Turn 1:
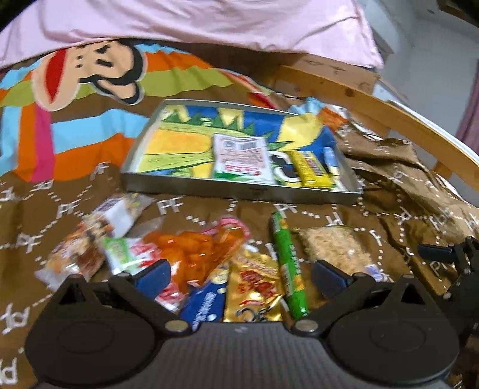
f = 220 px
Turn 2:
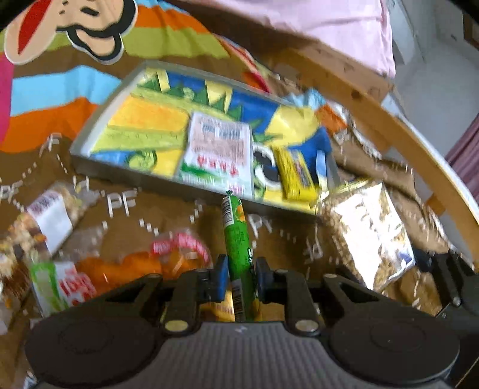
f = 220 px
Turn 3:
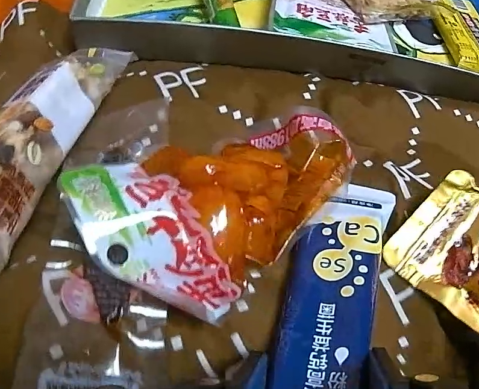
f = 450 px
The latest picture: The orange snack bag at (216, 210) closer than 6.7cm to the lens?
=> no
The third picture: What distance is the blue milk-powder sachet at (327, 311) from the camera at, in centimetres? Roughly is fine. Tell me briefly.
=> Around 15cm.
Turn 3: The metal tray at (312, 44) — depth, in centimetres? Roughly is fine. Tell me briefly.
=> The metal tray at (312, 44) sits about 26cm away.
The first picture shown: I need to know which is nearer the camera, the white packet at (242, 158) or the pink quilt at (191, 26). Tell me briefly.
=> Closer: the white packet
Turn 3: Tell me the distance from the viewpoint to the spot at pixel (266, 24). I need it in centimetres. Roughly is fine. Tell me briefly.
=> It's 29cm away.
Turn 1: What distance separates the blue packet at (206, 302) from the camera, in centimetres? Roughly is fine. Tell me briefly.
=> About 17cm from the camera.
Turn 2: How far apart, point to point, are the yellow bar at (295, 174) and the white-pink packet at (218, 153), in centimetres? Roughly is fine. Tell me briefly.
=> Roughly 11cm.
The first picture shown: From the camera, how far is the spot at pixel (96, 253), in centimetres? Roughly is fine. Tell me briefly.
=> Depth: 16cm.
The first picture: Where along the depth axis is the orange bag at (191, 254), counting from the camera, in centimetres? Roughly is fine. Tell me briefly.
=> 18cm, roughly.
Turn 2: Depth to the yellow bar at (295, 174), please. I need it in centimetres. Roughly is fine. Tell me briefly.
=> Close to 31cm.
